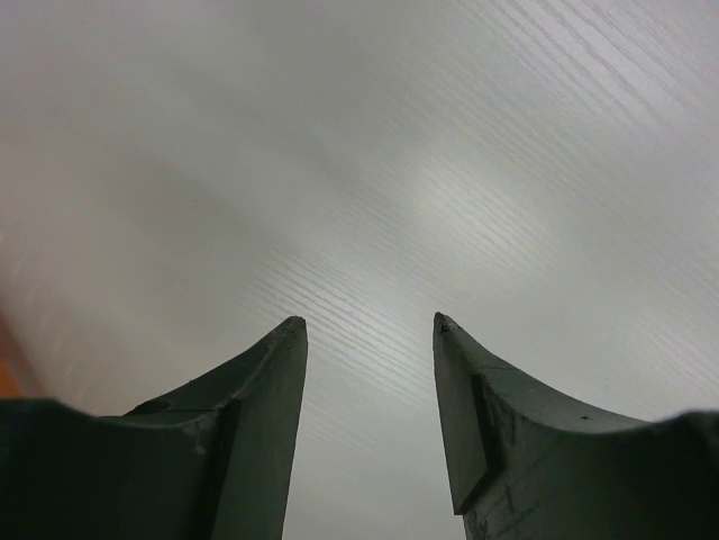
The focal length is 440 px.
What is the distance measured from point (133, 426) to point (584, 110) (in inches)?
8.80

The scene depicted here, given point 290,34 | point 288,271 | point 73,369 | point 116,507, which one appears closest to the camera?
point 116,507

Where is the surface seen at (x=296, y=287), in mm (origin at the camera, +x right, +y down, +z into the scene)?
(-38, 9, 238)

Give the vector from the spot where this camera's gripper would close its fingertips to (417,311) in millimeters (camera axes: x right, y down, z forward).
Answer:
(28, 3, 94)

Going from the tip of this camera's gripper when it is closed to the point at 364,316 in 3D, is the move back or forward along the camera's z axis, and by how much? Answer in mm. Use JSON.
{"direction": "forward", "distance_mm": 96}

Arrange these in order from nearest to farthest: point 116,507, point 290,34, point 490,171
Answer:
point 116,507 < point 290,34 < point 490,171

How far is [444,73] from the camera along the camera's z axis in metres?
0.198

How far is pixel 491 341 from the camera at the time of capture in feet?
0.823

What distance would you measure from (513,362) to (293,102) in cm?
18.6

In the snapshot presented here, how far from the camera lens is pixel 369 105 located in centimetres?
20.4

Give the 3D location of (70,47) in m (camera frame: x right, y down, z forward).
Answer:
(-0.133, -0.100, 0.195)

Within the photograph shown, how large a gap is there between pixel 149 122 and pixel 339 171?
0.093 metres

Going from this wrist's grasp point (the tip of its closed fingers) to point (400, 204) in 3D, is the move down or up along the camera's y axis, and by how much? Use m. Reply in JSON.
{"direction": "up", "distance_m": 0.053}

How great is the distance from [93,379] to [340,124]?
0.690 ft

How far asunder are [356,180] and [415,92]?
4.9 cm

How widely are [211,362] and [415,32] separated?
0.205 metres

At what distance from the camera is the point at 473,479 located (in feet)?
0.292

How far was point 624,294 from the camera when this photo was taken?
24.0cm

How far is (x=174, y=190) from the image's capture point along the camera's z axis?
219 millimetres

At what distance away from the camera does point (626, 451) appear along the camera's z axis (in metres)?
0.042

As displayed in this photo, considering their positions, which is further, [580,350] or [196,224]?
[580,350]

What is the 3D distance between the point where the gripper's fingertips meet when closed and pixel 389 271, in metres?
0.088

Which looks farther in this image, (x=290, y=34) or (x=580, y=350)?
(x=580, y=350)

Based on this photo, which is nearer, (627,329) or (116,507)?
(116,507)

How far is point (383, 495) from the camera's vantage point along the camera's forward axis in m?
0.296

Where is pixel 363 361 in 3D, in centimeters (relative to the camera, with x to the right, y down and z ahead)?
(-0.1, 5.3, 25.6)

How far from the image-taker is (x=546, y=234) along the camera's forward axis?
22.7 cm
